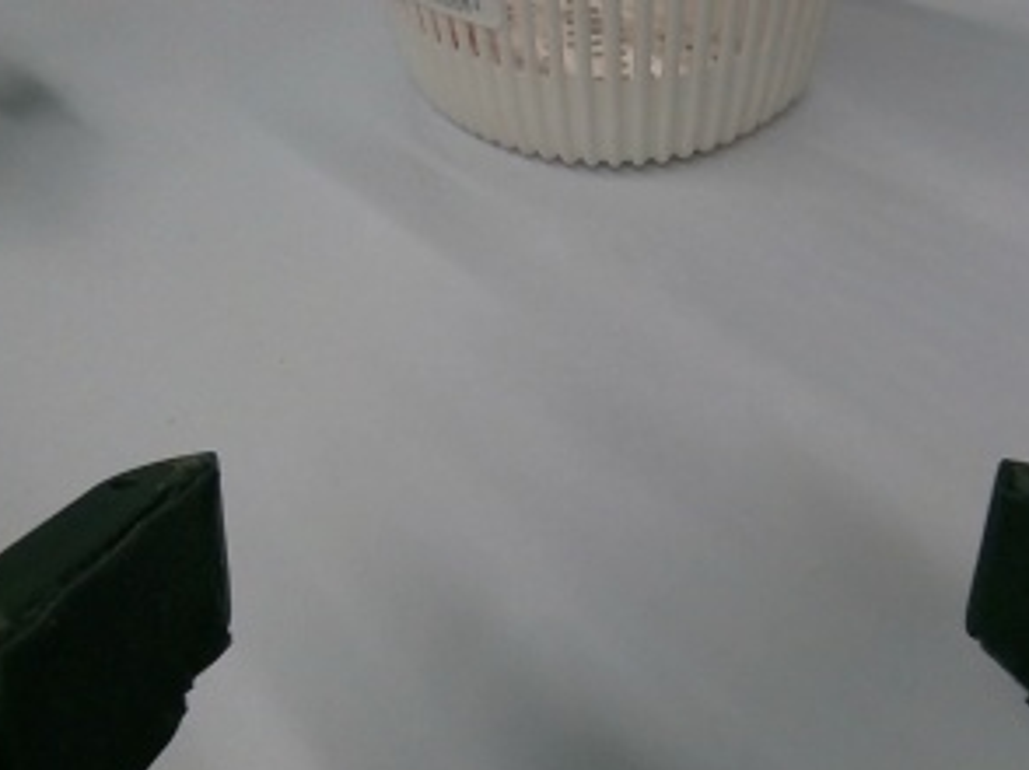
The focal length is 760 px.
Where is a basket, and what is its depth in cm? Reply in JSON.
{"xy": [614, 71], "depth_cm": 20.6}
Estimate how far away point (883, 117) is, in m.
0.238
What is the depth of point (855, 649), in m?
0.146
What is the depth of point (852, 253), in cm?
20.6
